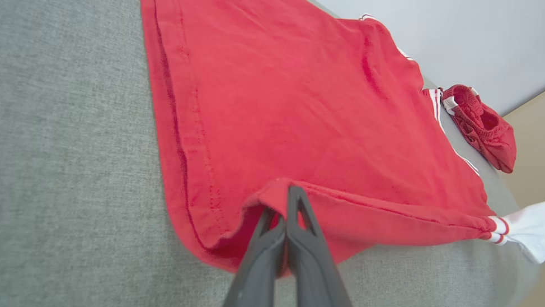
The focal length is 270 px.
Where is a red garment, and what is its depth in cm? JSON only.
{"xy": [488, 131], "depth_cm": 44.4}
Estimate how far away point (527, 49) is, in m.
0.768
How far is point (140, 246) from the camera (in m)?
0.114
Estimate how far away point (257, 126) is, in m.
0.183
